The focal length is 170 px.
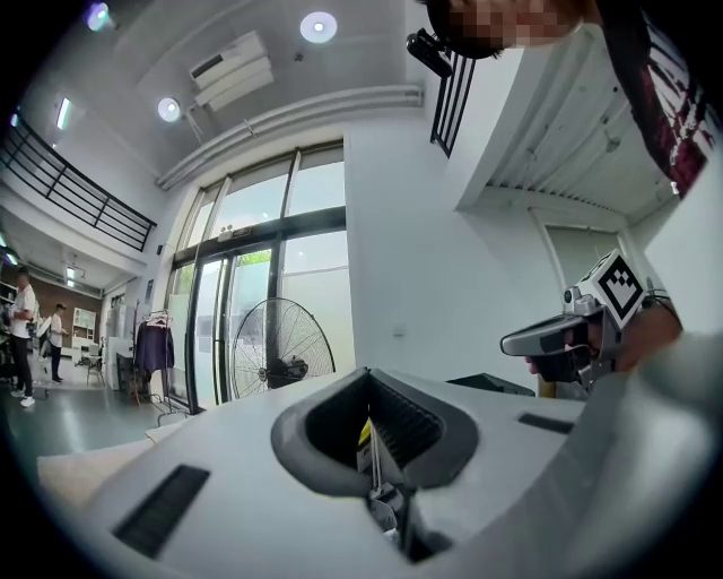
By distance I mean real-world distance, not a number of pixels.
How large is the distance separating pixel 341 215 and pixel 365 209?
39.5cm

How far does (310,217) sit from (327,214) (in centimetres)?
22.1

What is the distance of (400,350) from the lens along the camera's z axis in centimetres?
128.4

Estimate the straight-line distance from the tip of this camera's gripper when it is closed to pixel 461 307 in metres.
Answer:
1.46

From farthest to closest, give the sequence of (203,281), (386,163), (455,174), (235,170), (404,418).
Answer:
(235,170) > (203,281) > (386,163) > (455,174) > (404,418)

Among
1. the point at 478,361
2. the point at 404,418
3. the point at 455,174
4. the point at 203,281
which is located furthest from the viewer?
the point at 203,281

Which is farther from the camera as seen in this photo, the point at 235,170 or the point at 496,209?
the point at 235,170

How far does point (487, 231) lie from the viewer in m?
1.46

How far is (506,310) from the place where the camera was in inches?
49.43

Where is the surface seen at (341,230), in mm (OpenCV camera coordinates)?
(-259, -684, 1998)

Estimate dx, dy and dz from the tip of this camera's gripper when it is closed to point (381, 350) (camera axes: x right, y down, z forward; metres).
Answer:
(0.136, 0.452, 1.190)

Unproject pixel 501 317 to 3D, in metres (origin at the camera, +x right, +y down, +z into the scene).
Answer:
(1.214, 0.272, 1.248)

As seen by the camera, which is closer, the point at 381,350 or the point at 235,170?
the point at 381,350

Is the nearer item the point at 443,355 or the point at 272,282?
the point at 443,355

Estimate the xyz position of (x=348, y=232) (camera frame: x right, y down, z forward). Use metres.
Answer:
(-0.141, -0.523, 1.597)

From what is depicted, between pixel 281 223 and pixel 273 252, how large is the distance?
1.306 feet

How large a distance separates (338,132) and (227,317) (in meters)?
3.29

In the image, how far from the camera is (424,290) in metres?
1.38

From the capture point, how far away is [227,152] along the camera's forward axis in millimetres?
2252

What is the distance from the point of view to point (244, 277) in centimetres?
196.3

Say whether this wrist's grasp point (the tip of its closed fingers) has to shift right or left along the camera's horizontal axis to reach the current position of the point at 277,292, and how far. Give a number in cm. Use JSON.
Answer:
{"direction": "left", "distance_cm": 98.0}

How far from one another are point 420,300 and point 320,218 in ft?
4.88

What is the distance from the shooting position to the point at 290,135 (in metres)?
2.18

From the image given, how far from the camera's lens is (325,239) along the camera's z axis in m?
1.99

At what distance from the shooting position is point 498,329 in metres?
1.22

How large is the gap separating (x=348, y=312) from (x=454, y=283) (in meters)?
1.04

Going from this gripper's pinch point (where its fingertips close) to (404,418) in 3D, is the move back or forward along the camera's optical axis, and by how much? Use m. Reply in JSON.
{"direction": "back", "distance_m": 0.047}
